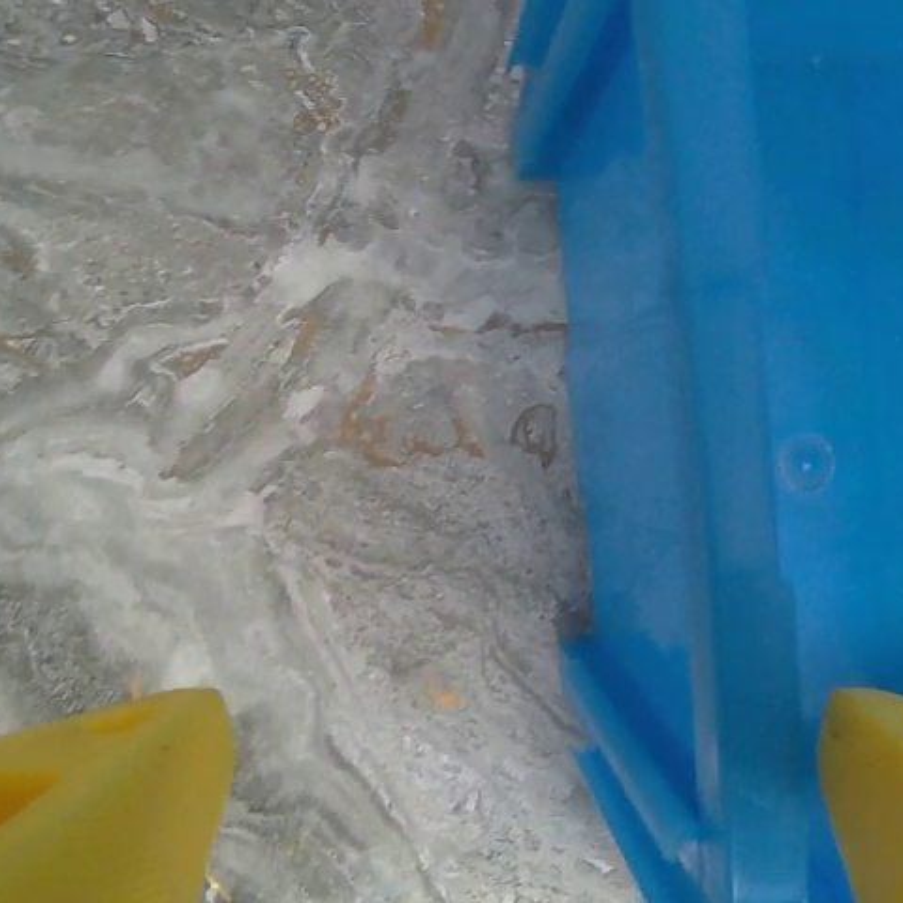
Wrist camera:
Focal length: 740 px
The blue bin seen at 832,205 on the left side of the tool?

No

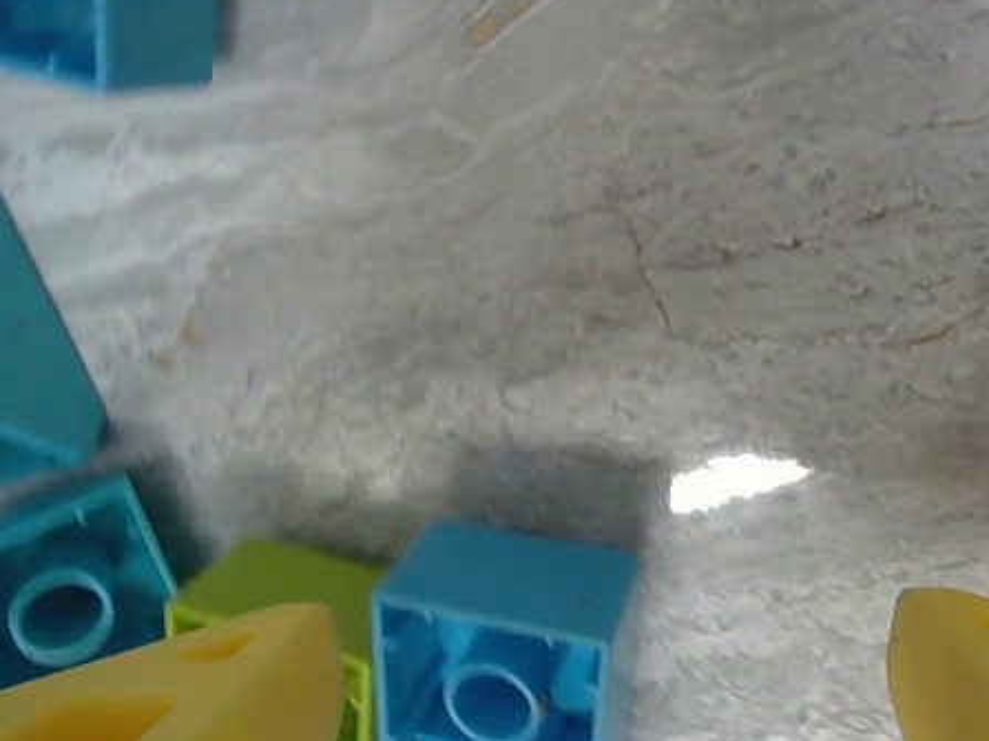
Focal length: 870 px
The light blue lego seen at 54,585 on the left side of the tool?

Yes

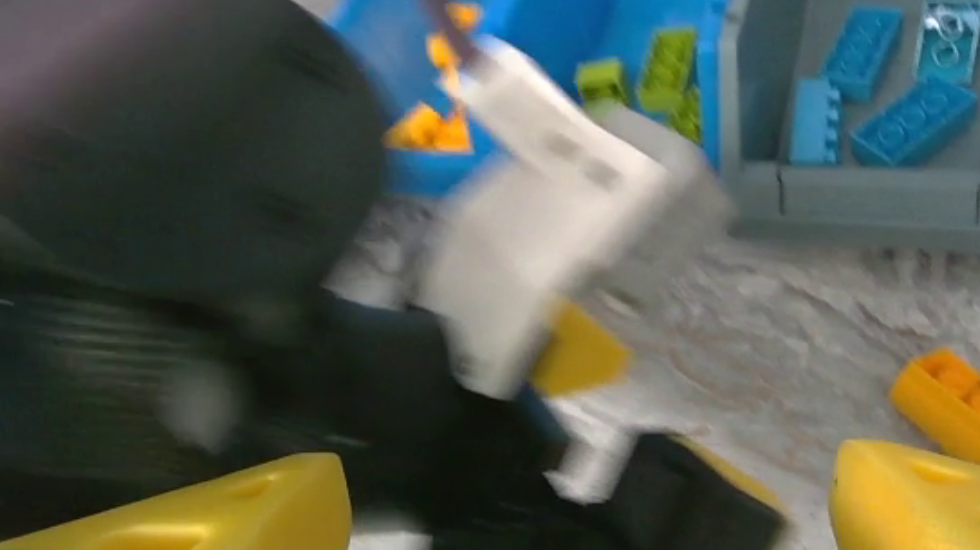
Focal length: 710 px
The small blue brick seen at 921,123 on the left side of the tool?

No

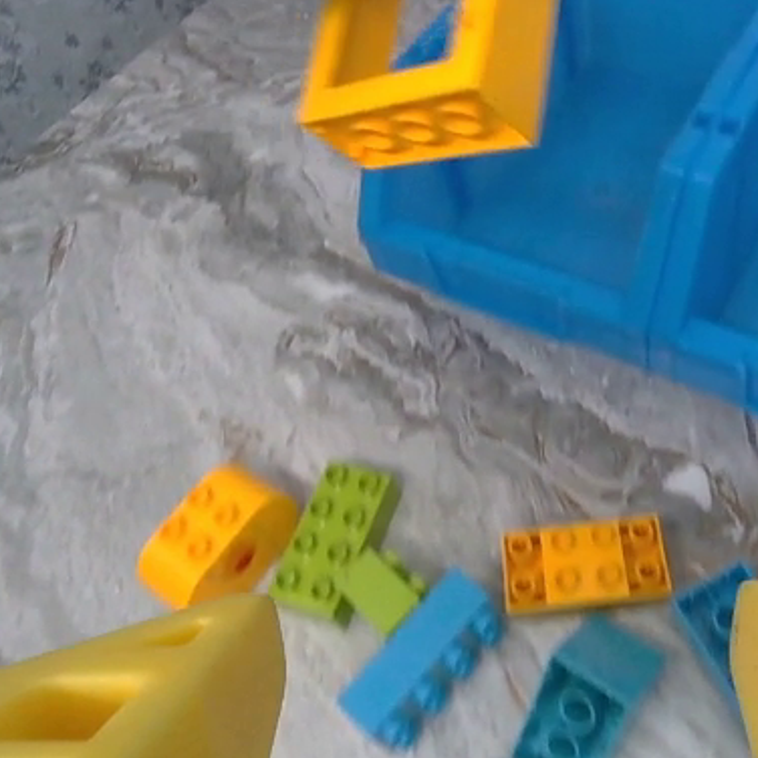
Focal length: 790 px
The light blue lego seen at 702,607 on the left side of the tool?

No

